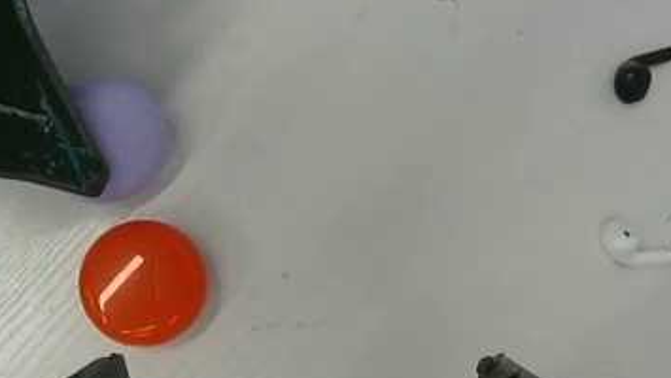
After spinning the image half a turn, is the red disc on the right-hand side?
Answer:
yes
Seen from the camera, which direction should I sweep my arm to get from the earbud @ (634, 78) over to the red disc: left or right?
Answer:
left
